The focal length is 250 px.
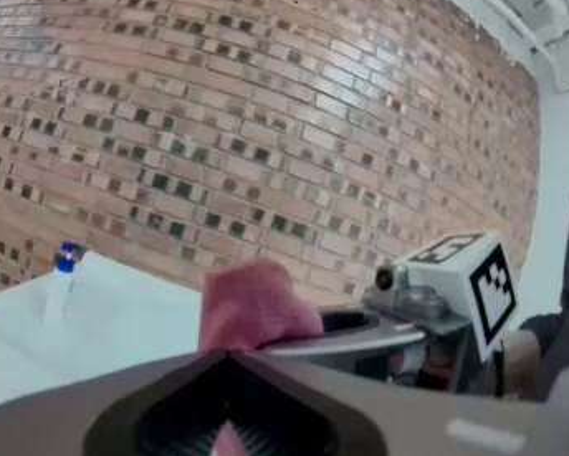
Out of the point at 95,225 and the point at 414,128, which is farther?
the point at 414,128

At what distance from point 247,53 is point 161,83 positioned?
30.1 cm

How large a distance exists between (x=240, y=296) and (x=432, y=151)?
1.05 m

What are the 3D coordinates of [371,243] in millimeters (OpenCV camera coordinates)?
(301, 53, 873)

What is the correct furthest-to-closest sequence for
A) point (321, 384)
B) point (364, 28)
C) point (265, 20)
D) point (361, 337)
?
point (364, 28), point (265, 20), point (361, 337), point (321, 384)

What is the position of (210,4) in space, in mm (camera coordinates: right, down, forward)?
(-213, -805, 689)

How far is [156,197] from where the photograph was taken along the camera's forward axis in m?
0.69

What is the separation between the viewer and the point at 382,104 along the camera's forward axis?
2.821ft

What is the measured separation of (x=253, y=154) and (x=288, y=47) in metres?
0.41

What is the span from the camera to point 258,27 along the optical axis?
0.74m

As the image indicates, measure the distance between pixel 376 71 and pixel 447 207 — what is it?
0.58 meters

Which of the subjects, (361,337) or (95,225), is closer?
(361,337)

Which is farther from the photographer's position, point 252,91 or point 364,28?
point 364,28

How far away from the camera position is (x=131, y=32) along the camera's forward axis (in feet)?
2.05

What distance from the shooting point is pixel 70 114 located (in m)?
0.59

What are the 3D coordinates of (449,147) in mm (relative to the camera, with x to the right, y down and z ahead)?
(672, -316, 946)

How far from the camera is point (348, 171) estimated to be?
83.5 centimetres

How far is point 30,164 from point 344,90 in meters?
1.13

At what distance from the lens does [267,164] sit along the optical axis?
767mm

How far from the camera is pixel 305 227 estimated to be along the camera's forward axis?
0.81 m

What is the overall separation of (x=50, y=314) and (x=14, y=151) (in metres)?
0.73

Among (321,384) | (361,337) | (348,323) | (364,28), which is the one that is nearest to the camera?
(321,384)

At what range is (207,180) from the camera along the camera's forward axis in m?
0.72
